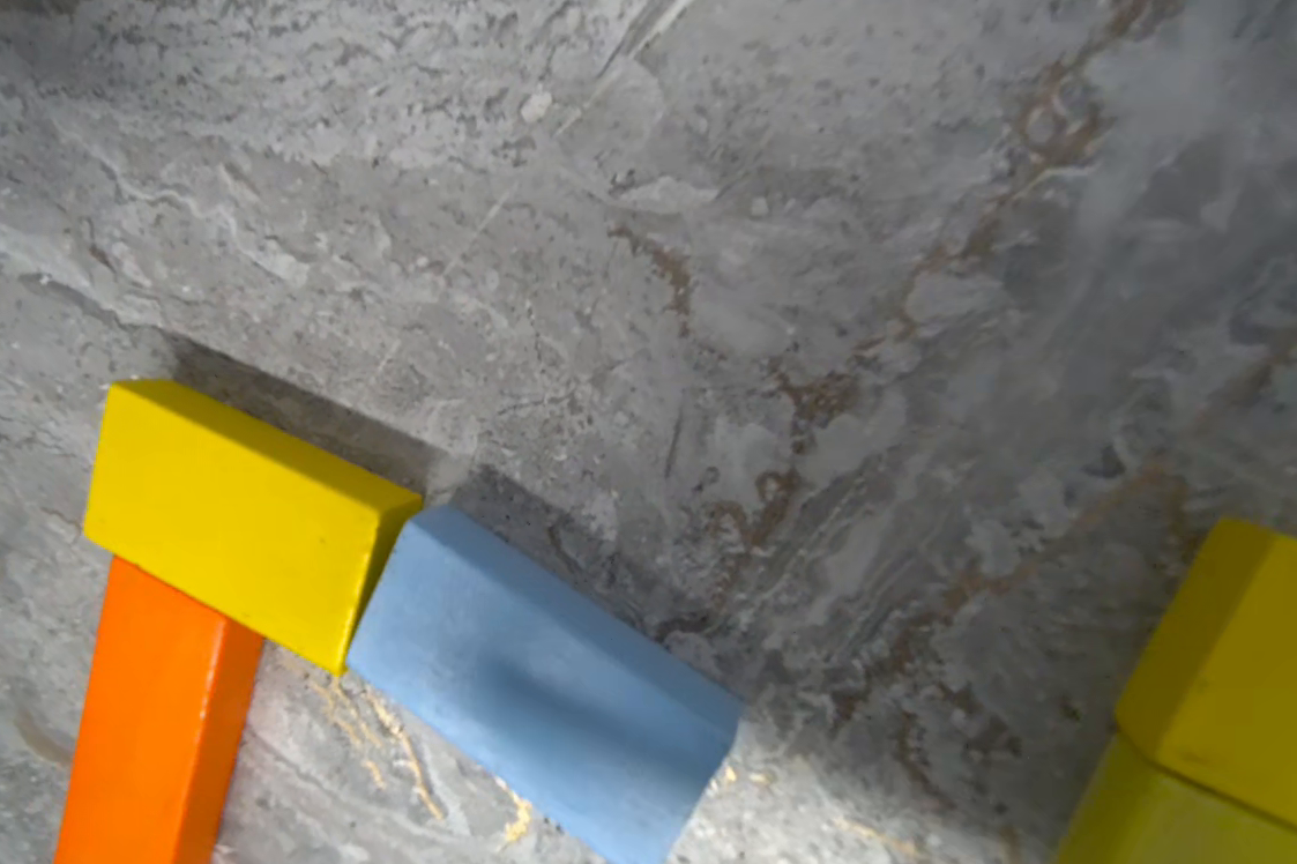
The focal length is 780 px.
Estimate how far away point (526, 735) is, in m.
0.122
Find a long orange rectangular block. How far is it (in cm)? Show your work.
Position in the image: (176, 655)
Opposite edges: (74, 761), (227, 792)
Span in pixels = √((227 - 74)² + (792 - 761)²) = 156 px
Real span ≈ 3.1 cm
Distance = focal length · real span / span in pixels = 780 · 3.1 / 156 = 15.5 cm
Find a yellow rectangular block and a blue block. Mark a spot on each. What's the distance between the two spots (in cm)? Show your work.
Yellow rectangular block: pixel (253, 520), depth ≈ 13.5 cm
Blue block: pixel (545, 689), depth ≈ 12.1 cm
Difference in the image plane ≈ 5.6 cm
Depth difference = 13.5 - 12.1 = 1.4 cm
Total distance = √(difference in the image plane² + depth difference²) = √(5.6² + 1.4²) = 5.8 cm
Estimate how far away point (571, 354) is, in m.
0.132
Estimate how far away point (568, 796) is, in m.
0.122
